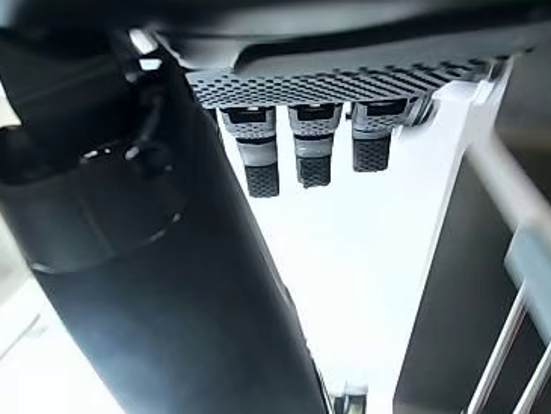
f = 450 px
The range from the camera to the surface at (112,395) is 2.8 in.
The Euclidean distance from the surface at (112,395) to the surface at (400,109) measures 4.6 in.
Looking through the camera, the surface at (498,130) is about 12.9 in away.
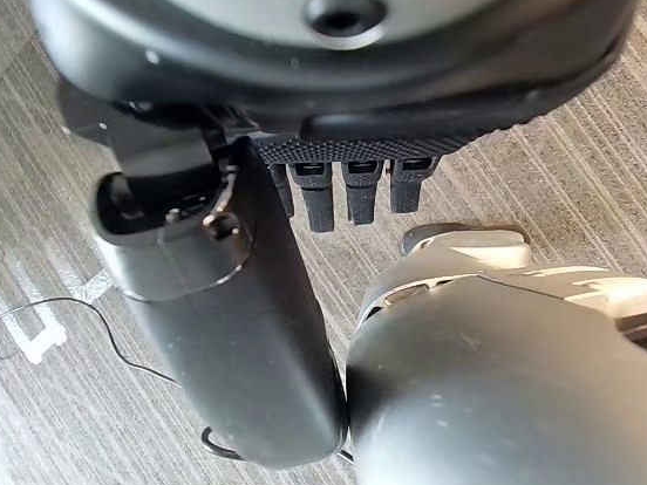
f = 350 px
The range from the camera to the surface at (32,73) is 29.4 in.
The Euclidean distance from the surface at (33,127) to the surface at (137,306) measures 37.3 in.
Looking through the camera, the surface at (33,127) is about 29.9 in away.
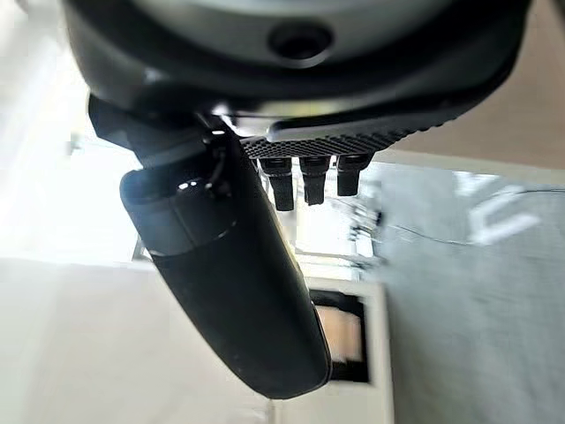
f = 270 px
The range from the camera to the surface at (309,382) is 3.7 in.
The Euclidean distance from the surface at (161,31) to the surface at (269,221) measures 1.8 in.
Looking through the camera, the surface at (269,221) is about 2.8 in away.
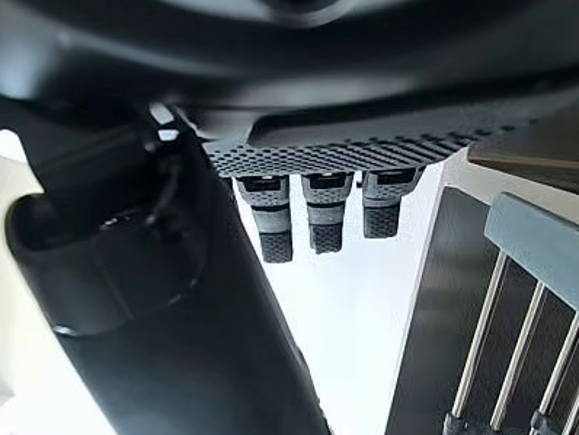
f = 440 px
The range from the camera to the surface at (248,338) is 2.8 in.
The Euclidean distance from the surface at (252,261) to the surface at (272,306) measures 0.4 in.
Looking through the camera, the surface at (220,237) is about 2.7 in away.
